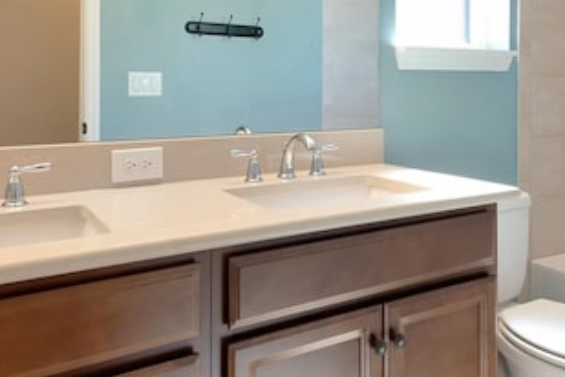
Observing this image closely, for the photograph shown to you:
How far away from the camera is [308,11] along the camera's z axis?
1.69 m

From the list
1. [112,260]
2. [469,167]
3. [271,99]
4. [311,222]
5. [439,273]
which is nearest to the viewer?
[112,260]

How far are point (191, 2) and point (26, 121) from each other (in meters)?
0.51

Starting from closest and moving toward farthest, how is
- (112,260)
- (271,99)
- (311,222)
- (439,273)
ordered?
(112,260) < (311,222) < (439,273) < (271,99)

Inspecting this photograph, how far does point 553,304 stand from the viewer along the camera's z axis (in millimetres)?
1874

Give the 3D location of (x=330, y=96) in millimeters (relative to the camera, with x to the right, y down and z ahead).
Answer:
(152, -294, 1761)

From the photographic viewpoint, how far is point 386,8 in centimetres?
181

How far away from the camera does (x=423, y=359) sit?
1.32m

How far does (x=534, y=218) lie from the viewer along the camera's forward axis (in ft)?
7.42

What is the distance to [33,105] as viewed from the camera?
4.47 ft

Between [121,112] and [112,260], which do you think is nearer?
[112,260]

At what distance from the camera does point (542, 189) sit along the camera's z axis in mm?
2269

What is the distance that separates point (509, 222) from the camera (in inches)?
72.9

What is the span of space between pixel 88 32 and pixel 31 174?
369mm

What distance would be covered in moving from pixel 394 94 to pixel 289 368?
41.4 inches

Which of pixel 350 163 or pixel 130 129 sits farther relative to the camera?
pixel 350 163

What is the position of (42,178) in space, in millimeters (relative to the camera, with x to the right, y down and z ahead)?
(-554, -30, 1373)

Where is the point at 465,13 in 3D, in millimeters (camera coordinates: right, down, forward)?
(735, -700, 2156)

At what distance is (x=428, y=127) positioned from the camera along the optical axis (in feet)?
6.49

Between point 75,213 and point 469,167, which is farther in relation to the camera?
point 469,167

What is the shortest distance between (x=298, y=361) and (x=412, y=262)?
1.05 ft

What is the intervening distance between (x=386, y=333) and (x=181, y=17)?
3.13 feet

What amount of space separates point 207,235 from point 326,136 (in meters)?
0.83
